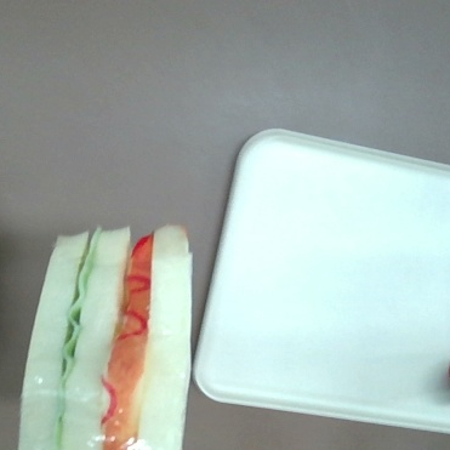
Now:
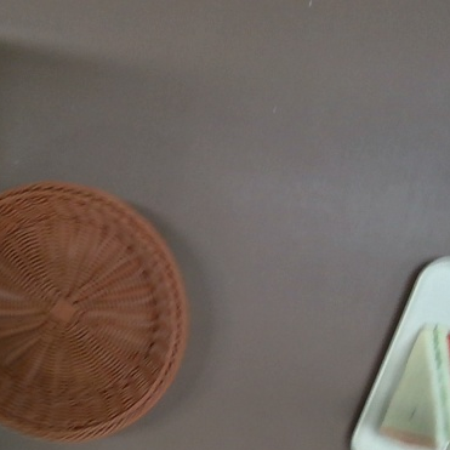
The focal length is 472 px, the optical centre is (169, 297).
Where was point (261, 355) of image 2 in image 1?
hidden
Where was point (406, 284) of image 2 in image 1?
[229, 170]
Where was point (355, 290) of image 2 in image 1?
[166, 186]
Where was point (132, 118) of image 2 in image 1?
out of view
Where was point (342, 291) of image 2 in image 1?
[150, 190]
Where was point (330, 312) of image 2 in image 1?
[139, 218]
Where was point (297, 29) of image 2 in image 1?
out of view
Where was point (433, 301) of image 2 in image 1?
[262, 188]
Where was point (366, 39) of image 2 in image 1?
out of view
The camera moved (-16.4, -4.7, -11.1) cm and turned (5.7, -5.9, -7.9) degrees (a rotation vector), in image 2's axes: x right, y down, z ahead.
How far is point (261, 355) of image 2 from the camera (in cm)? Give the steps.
Same point in image 1: hidden, so can't triangulate
Depth: about 56.4 cm
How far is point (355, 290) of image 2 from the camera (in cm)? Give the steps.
Same point in image 1: (166, 186)
Lens distortion: small
Without the rotation = (166, 186) rotated by (-5.7, 5.9, 7.9) degrees = (226, 238)
Shift in x = 226 - 355 = -129 px
Pixels from centre = 226 - 169 = 57 px
Depth = (focal length * move right - pixels from centre * move ahead) / shift = (472 * (-16.4) - 57 * (-11.1)) / (-129) = (-7740.8 - (-632.7)) / (-129) = -7108.1 / (-129) = 55.1 cm
